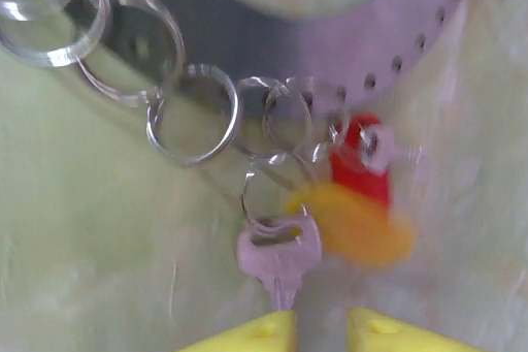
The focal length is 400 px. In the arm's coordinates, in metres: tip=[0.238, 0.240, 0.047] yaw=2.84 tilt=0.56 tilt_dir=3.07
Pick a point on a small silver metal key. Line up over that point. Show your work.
Small silver metal key: at (278, 255)
Where the gripper would land: (263, 265)
Error right in the picture ≈ 0.004 m
Error up in the picture ≈ 0.002 m
Picture right, in the arm's axes = (cos(yaw), sin(yaw)) = (cos(2.84), sin(2.84)) = (-0.955, 0.297)
Picture up, in the arm's axes = (-sin(yaw), cos(yaw)) = (-0.297, -0.955)
Move = error right × picture right + error up × picture up = 0.004 × (-0.955, 0.297) + 0.002 × (-0.297, -0.955) = (-0.004, -0.001) m
Goal = tip + move = (0.238, 0.240) + (-0.004, -0.001) = (0.234, 0.239) m
Distance to move = √((-0.004)² + (-0.001)²) = 0.004 m
Already lined up (within 0.02 m)? 0.004 < 0.02, so yes
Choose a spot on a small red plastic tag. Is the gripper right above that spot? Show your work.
Small red plastic tag: at (359, 164)
Where the gripper would land: (263, 265)
Error right in the picture ≈ 0.037 m
Error up in the picture ≈ 0.024 m
Picture right, in the arm's axes = (cos(yaw), sin(yaw)) = (cos(2.84), sin(2.84)) = (-0.955, 0.297)
Picture up, in the arm's axes = (-sin(yaw), cos(yaw)) = (-0.297, -0.955)
Move = error right × picture right + error up × picture up = 0.037 × (-0.955, 0.297) + 0.024 × (-0.297, -0.955) = (-0.042, -0.012) m
Goal = tip + move = (0.238, 0.240) + (-0.042, -0.012) = (0.196, 0.228) m
Distance to move = √((-0.042)² + (-0.012)²) = 0.044 m
Lined up (within 0.02 m)? 0.044 ≥ 0.02, so no
